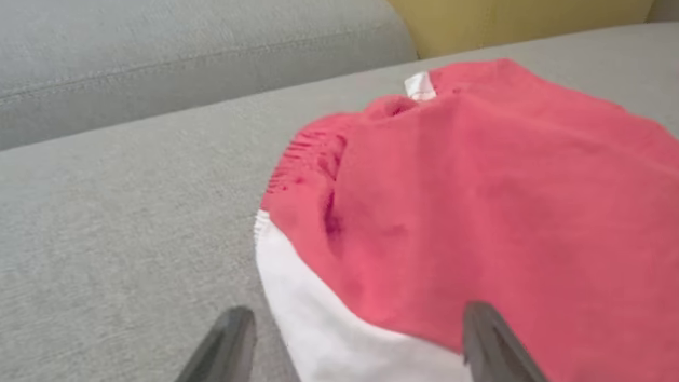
Which sits in front relative to the camera, the spot at pixel [102, 190] or the spot at pixel [358, 302]? -> spot at pixel [358, 302]
nearer the camera? the spot at pixel [615, 241] or the spot at pixel [504, 64] -> spot at pixel [615, 241]
Can you tell how far the spot at pixel [144, 22] is from the camera, in meters? -> 0.508
depth from camera for the spot at pixel [445, 264]
In meters, please. -> 0.129
